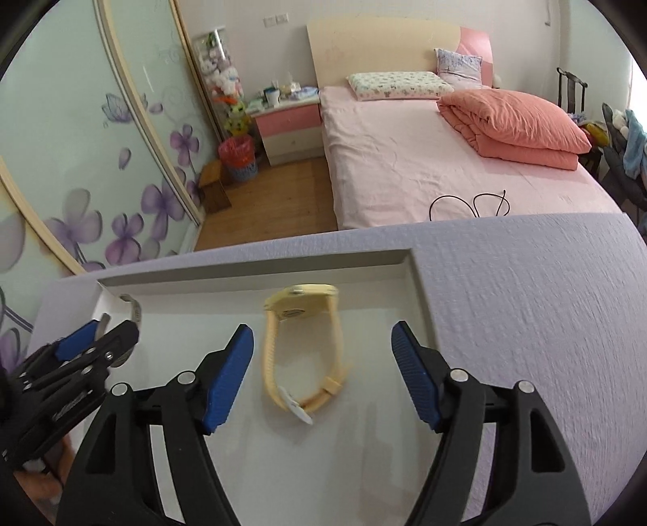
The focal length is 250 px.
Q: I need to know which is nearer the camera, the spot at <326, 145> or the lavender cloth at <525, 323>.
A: The lavender cloth at <525, 323>
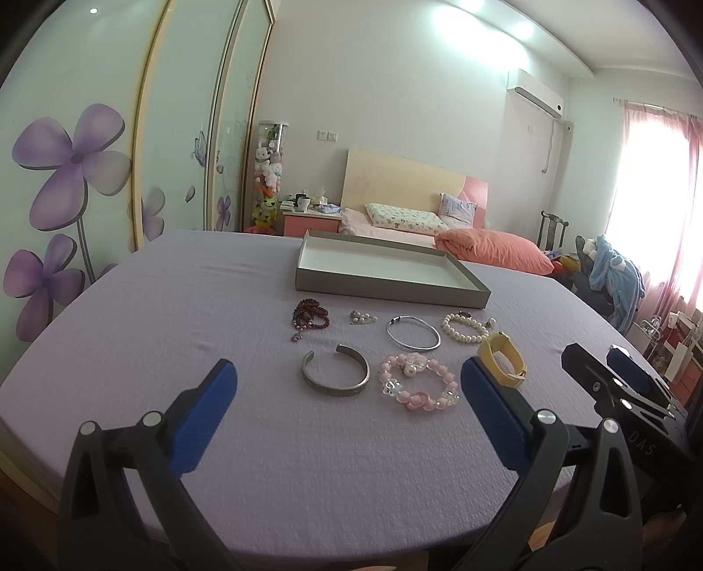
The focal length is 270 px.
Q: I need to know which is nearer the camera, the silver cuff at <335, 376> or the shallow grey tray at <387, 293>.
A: The silver cuff
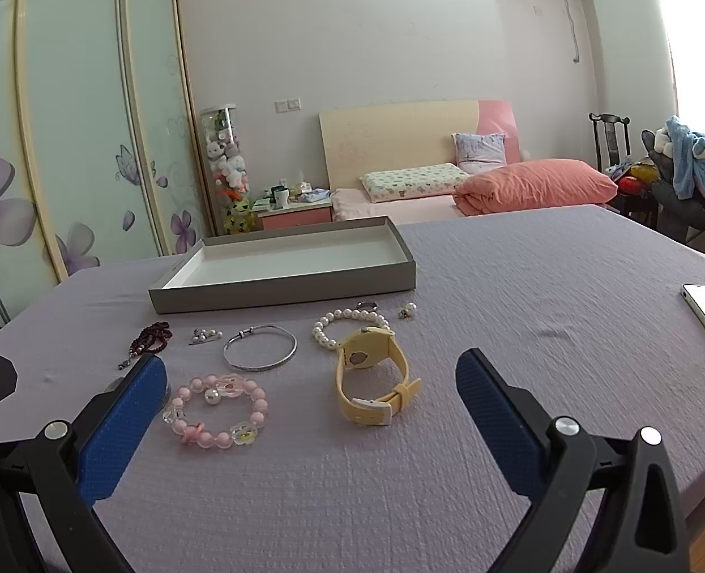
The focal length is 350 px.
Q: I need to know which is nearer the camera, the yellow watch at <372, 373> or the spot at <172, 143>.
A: The yellow watch at <372, 373>
